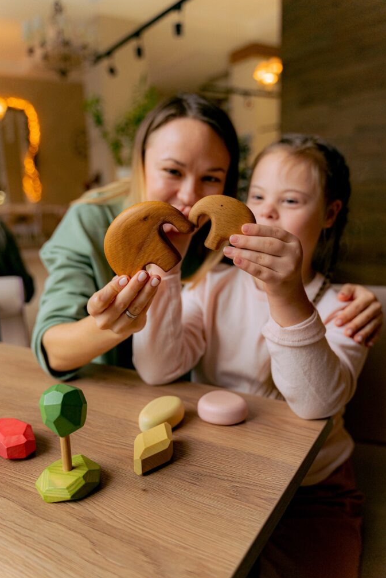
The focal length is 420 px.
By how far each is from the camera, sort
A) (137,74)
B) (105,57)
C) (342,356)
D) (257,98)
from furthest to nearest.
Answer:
(257,98)
(137,74)
(105,57)
(342,356)

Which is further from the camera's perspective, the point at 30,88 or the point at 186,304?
the point at 30,88

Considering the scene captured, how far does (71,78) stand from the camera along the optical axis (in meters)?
6.33

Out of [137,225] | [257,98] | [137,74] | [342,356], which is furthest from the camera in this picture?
[257,98]

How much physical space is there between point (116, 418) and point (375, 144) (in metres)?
1.20

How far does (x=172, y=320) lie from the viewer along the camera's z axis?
75cm

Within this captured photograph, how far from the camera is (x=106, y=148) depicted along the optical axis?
4.63 m

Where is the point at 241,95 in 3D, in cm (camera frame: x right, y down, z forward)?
(62, -246, 536)

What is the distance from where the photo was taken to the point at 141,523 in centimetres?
41

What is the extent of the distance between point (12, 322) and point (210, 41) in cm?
485

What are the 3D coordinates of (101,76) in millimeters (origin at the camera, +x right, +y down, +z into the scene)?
(-974, -2256, 4471)

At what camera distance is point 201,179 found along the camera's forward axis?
744 millimetres

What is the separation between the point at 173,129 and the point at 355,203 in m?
0.96

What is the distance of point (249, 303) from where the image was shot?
35.2 inches

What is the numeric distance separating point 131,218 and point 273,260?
7.1 inches

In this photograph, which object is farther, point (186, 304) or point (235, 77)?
point (235, 77)

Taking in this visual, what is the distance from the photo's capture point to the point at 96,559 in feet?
1.22

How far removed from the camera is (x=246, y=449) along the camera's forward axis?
531 mm

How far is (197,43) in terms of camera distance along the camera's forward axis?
5.11 meters

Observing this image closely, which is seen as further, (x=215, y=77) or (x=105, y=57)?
(x=215, y=77)

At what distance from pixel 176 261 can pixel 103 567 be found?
0.34m

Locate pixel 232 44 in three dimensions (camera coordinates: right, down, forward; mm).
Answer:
(488, -3060, 5271)

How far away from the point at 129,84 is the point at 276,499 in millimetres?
4795
